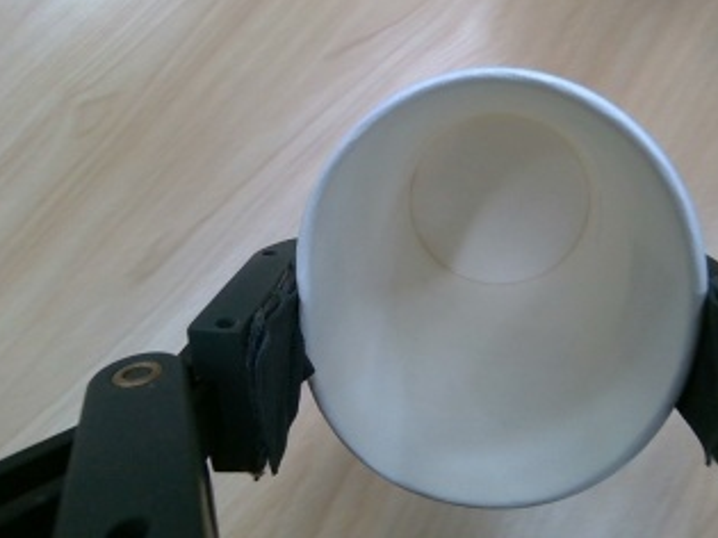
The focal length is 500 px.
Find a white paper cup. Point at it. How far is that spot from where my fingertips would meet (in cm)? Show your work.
Where the fingertips would meet: at (468, 273), depth ≈ 11.2 cm
White paper cup: at (502, 258), depth ≈ 15.0 cm
Forward = object depth − fingertip depth = 15.0 − 11.2 = 3.8 cm
Right of the fingertips ≈ 1.4 cm
Down from the fingertips ≈ -0.4 cm
Straight-line distance = √(forward² + right² + down²) = √(3.8² + 1.4² + (-0.4)²) = 4.1 cm
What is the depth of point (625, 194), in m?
0.098
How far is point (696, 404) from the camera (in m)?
0.082
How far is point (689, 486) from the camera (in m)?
0.188
